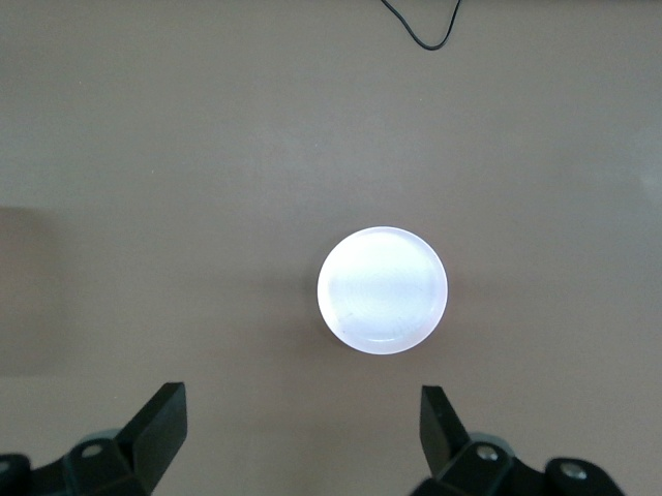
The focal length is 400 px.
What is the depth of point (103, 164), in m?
0.581
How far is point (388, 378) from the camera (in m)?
0.602
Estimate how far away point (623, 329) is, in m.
0.587
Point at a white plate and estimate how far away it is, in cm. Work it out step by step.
Pixel: (383, 284)
Opposite edges: (318, 290), (447, 290)
Span in pixels = 447 - 318 = 129 px
Physical span ≈ 18.4 cm
Distance from the camera = focal length × physical span / span in pixels = 400 × 18.4 / 129 = 57.1 cm
